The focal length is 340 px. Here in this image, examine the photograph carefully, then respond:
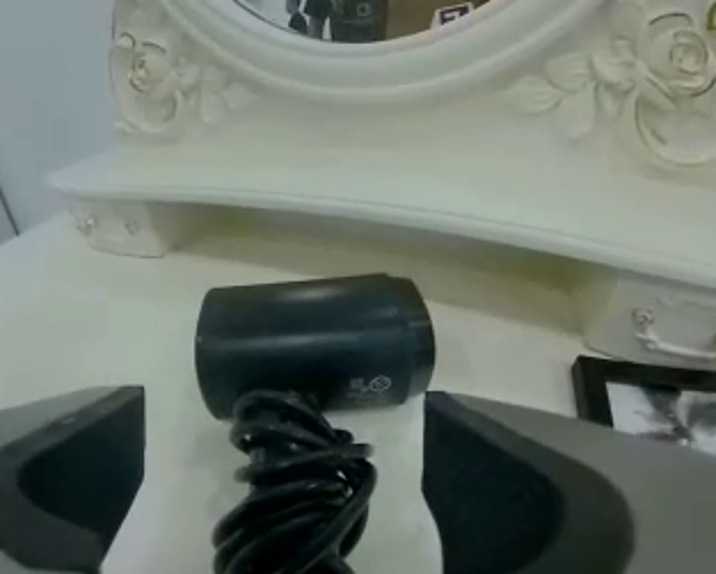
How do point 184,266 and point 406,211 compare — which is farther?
point 184,266

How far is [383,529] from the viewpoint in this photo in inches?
6.30

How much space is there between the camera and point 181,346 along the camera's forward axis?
23.8 cm

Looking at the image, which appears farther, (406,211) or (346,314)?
(406,211)

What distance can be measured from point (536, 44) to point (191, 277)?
1.160ft

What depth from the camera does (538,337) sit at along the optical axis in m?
0.26

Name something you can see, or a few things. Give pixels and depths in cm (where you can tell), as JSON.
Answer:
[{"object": "black hair dryer", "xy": [312, 339], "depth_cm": 16.7}, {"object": "small drawer", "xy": [678, 321]}, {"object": "handle", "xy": [289, 536]}, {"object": "white vanity table", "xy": [17, 307], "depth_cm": 24.9}]

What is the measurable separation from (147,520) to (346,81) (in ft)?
1.10

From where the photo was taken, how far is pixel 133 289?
284 mm

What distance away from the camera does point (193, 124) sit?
336mm

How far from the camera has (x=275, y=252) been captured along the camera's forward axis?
1.101 feet

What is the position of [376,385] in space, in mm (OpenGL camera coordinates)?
(10, -51, -181)

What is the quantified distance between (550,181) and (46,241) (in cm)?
57.9

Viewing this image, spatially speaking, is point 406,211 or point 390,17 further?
point 390,17

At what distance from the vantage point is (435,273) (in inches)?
12.39

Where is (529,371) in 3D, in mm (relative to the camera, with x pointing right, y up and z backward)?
(117, -59, -234)

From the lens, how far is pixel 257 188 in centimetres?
23.5

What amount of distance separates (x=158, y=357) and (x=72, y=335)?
94 millimetres
